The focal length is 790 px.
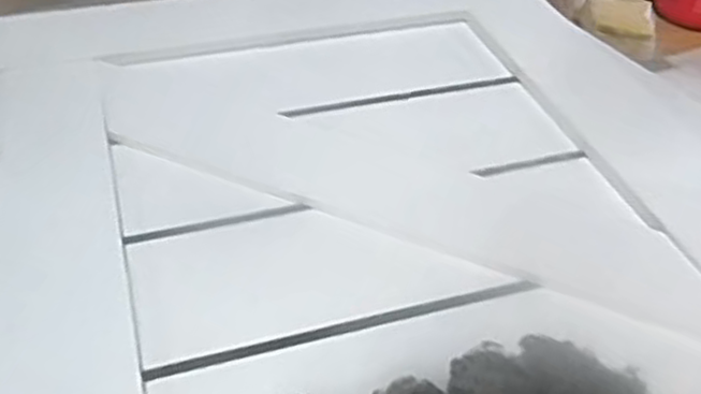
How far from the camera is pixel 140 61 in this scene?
302 millimetres

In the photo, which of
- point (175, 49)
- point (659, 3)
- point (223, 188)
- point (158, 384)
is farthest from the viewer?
point (659, 3)

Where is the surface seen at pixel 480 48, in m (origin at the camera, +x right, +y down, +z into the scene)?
(0.054, -0.062, 0.325)

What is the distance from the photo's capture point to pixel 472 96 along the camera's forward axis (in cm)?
29.7

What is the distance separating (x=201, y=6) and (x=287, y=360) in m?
0.184

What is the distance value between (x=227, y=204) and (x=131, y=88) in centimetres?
7.3

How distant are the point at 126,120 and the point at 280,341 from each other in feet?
0.367

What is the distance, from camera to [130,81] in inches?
11.54

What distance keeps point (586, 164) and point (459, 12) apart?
0.356 ft

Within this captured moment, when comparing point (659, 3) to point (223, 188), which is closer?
point (223, 188)

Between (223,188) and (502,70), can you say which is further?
(502,70)

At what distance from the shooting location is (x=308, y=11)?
1.115 feet

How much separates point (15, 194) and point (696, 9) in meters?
0.686

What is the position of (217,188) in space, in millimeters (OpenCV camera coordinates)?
(-42, -3, 254)

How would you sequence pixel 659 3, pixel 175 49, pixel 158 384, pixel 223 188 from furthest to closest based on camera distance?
1. pixel 659 3
2. pixel 175 49
3. pixel 223 188
4. pixel 158 384

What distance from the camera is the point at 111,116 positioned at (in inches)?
10.92

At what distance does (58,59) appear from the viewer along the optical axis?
0.298 meters

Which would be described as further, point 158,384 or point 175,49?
point 175,49

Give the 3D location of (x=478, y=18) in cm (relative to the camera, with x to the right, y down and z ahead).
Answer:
(5.6, -7.8, 34.3)

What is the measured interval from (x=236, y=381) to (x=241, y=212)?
0.063 metres

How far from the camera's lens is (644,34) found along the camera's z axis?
67.8cm

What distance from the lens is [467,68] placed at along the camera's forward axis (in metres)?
0.313

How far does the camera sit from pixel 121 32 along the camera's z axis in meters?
0.314
